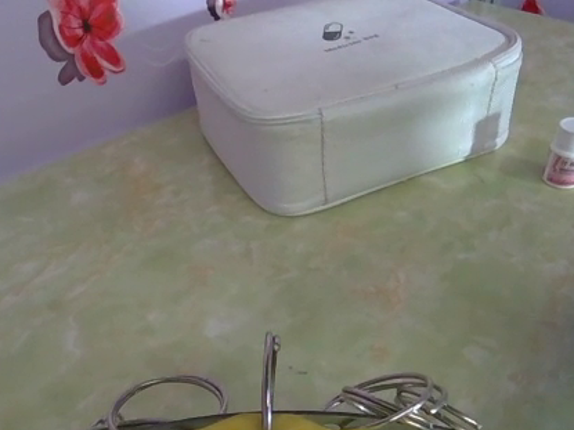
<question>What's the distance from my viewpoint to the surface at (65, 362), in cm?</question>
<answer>~34.2 centimetres.</answer>
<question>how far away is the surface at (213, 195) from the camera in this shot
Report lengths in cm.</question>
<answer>~48.0 centimetres.</answer>
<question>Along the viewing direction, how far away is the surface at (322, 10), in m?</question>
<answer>~0.551 metres.</answer>
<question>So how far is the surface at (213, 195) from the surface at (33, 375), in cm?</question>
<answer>~21.1 centimetres.</answer>
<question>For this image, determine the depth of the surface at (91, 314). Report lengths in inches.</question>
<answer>~14.8 inches.</answer>
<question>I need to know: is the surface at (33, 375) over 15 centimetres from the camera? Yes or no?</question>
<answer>Yes.</answer>
